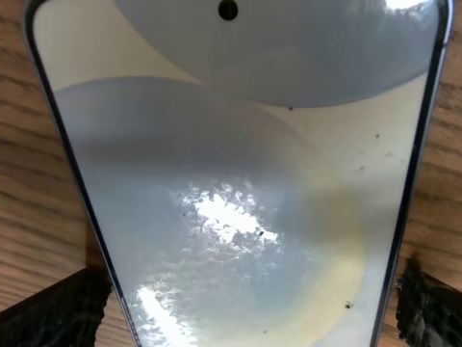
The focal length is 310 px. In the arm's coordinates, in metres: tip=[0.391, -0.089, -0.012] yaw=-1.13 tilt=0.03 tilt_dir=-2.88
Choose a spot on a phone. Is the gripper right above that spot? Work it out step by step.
Phone: at (242, 106)
Going straight down, the gripper lands at: (251, 285)
Error right in the picture ≈ -0.002 m
Error up in the picture ≈ 0.055 m
Picture right, in the arm's axes = (cos(yaw), sin(yaw)) = (cos(-1.13), sin(-1.13)) = (0.427, -0.904)
Picture up, in the arm's axes = (-sin(yaw), cos(yaw)) = (0.904, 0.427)
Move = error right * picture right + error up * picture up = -0.002 * (0.427, -0.904) + 0.055 * (0.904, 0.427) = (0.049, 0.025) m
New position = tip + move = (0.391, -0.089) + (0.049, 0.025) = (0.440, -0.064) m
Distance to move = sqrt(0.049^2 + 0.025^2) = 0.055 m
Lined up (within 0.02 m)? 0.055 >= 0.02, so no
